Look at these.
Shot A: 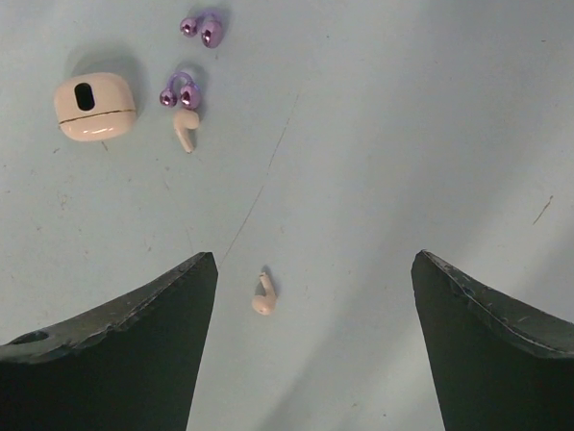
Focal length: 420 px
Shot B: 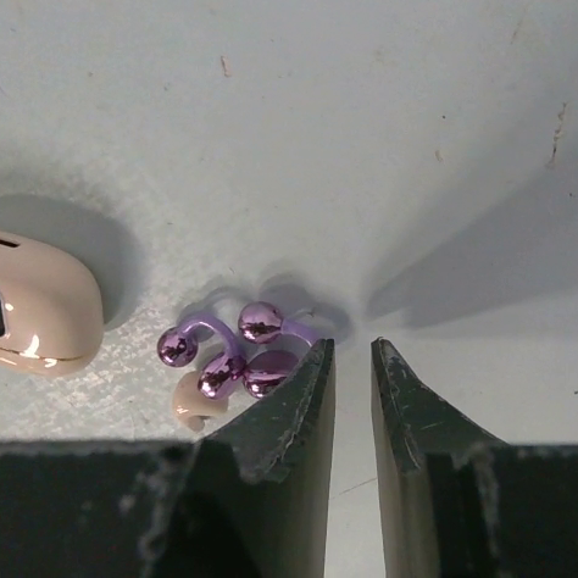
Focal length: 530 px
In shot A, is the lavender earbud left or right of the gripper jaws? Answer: Left
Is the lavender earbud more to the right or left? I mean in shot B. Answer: Left
